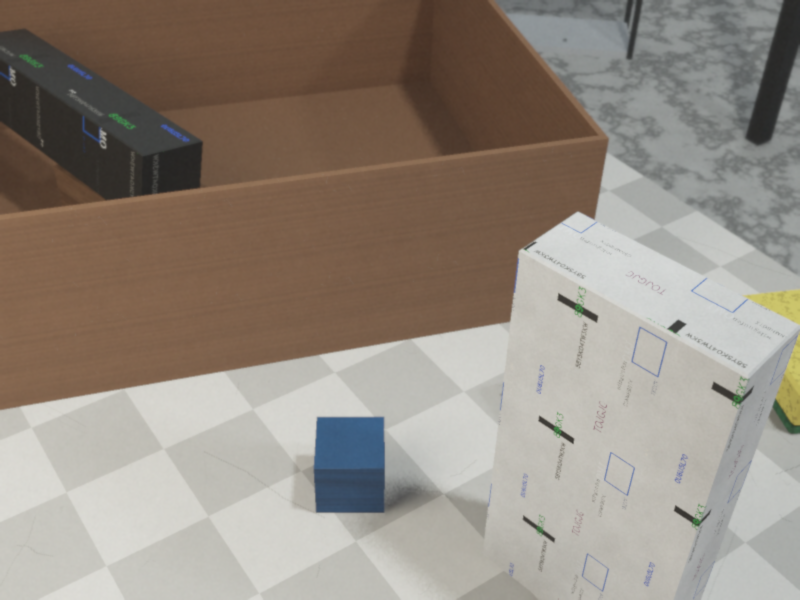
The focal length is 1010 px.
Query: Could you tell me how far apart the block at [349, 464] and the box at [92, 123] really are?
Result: 25.6 centimeters
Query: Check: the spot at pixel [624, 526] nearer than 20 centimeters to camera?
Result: No
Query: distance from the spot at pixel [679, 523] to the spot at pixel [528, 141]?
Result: 32.8 centimeters
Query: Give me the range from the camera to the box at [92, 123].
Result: 57.6 centimeters
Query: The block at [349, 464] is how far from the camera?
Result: 47.2 centimeters
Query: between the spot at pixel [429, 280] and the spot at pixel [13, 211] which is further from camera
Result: The spot at pixel [13, 211]
